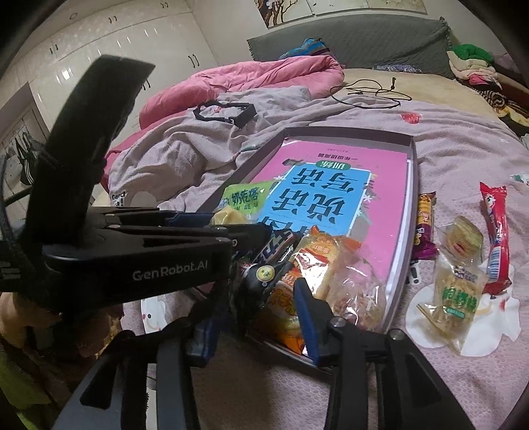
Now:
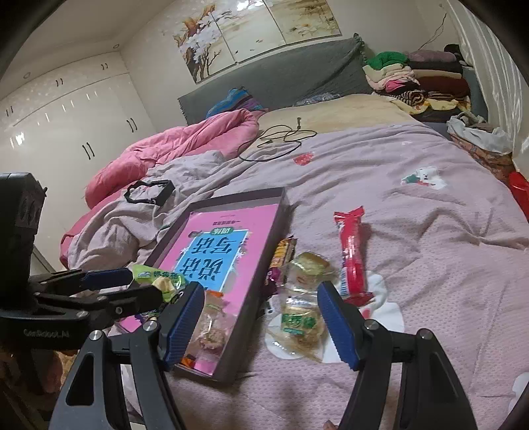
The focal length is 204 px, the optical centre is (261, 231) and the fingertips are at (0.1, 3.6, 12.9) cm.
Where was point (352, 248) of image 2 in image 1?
[504, 228]
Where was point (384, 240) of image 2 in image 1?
[512, 231]
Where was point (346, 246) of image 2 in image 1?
[498, 224]
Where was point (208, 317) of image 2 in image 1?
[353, 274]
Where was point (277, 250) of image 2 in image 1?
[421, 205]
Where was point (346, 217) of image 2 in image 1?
[494, 192]
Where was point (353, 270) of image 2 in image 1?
[506, 253]
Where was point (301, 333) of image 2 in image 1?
[462, 317]
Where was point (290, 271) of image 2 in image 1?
[437, 235]
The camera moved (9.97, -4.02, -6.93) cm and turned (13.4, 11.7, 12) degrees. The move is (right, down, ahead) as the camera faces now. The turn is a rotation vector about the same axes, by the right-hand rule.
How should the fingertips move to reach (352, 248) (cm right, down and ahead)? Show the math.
In image 1: (504, 228)
Lens distortion: too large to triangulate
Depth ~ 19.1 cm
Right of the camera ~ 9.2 cm
Down from the camera ~ 1.8 cm
Offset = (right, down, depth) - fingertips = (9.2, 1.8, 19.1) - (0.1, 3.6, 12.9) = (9.1, -1.8, 6.2) cm
Between the fingers? no
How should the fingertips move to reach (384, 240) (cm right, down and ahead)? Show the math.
In image 1: (512, 231)
Lens distortion: too large to triangulate
Depth ~ 20.7 cm
Right of the camera ~ 14.4 cm
Down from the camera ~ 1.1 cm
Offset = (right, down, depth) - fingertips = (14.4, 1.1, 20.7) - (0.1, 3.6, 12.9) = (14.3, -2.5, 7.8) cm
Between the fingers? no
